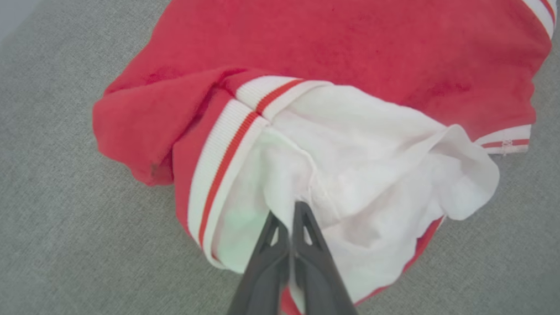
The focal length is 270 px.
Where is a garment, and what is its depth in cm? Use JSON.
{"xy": [325, 89], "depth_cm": 10.8}
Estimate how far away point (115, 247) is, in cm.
16.8
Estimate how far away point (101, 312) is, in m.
0.163
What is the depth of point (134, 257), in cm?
16.6
